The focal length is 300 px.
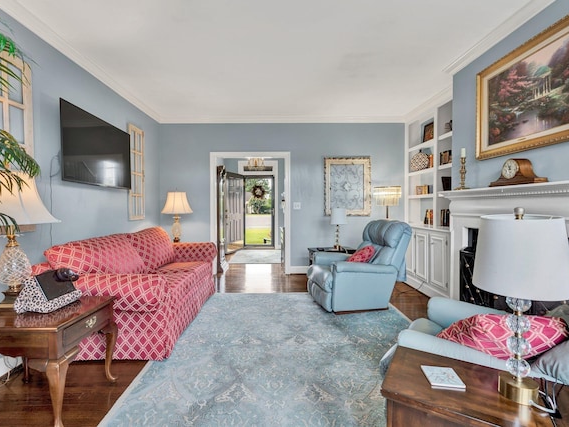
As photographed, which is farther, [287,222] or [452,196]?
[287,222]

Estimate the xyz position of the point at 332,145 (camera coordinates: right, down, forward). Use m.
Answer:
(0.80, -1.15, 5.01)

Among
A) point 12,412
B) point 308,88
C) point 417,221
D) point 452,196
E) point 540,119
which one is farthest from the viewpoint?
point 417,221

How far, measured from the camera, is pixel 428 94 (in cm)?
407

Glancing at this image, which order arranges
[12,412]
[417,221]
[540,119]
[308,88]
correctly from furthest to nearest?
[417,221] → [308,88] → [540,119] → [12,412]

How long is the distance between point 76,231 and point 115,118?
1544mm

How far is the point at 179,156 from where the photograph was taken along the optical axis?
16.1 feet

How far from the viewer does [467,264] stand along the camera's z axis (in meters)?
2.83

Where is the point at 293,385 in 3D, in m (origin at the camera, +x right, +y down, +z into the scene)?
(0.06, 1.15, 1.99)

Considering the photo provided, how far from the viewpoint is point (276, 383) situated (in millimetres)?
2003

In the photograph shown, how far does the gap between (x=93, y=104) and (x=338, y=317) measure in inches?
137

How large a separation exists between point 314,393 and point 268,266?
3938mm

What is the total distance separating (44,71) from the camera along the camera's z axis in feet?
7.91

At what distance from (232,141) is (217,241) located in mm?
1715

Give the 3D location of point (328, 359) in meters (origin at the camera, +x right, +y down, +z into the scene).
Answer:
(0.34, 1.14, 2.32)

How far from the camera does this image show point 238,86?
3636 millimetres

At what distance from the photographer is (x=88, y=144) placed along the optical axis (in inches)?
113

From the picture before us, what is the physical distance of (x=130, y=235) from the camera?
3.23 metres

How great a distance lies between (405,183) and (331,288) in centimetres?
267

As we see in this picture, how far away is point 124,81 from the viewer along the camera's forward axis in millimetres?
3467

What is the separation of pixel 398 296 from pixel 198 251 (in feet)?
8.92

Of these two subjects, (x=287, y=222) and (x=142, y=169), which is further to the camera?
(x=287, y=222)

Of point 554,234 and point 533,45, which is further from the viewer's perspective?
point 533,45
